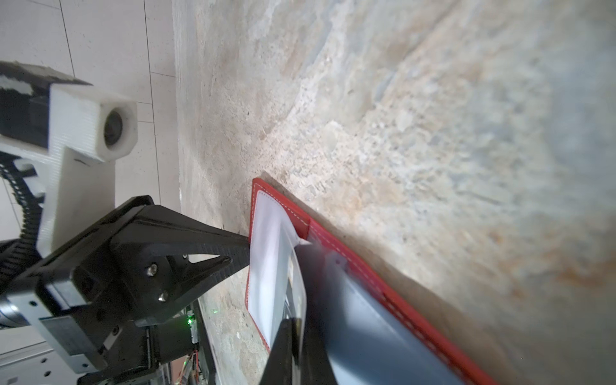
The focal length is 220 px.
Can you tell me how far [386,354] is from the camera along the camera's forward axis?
0.069 m

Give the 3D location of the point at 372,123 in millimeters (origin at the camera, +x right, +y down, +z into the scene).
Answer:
(25, -26, 71)

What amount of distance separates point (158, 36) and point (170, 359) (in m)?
0.588

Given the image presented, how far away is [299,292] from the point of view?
95 millimetres

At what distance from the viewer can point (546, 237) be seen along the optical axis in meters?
0.041

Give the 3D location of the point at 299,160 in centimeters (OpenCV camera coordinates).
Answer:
(0.1, -2.1, 10.6)

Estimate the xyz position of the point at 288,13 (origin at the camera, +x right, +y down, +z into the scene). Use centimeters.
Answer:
(-0.4, -8.7, 10.4)

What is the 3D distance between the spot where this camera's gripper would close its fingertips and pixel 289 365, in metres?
0.026

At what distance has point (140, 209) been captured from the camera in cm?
15.2

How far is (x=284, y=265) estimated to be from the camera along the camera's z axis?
0.390 ft

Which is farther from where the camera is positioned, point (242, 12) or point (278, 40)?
point (242, 12)

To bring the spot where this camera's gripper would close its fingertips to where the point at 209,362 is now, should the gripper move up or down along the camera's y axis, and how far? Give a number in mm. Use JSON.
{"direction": "down", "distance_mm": 174}

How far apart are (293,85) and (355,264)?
83mm

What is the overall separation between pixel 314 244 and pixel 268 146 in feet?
0.221

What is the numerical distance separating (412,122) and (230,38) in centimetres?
17.2

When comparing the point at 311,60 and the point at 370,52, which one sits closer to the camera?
the point at 370,52

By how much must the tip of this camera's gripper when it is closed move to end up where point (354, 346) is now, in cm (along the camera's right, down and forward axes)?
(2.2, -0.2, -1.5)

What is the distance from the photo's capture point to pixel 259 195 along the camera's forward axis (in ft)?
0.454

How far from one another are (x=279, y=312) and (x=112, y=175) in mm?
139

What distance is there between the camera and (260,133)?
0.456 ft

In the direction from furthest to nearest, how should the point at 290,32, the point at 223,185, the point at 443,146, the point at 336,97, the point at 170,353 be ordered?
the point at 170,353, the point at 223,185, the point at 290,32, the point at 336,97, the point at 443,146

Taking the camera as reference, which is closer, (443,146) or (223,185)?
(443,146)

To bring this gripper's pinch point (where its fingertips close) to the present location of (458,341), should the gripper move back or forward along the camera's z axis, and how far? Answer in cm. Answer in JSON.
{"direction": "back", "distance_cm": 4.0}

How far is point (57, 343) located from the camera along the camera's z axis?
119mm

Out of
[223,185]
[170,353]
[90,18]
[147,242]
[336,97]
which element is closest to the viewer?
[336,97]

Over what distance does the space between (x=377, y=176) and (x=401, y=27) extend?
39mm

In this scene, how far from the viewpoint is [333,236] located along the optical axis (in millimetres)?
89
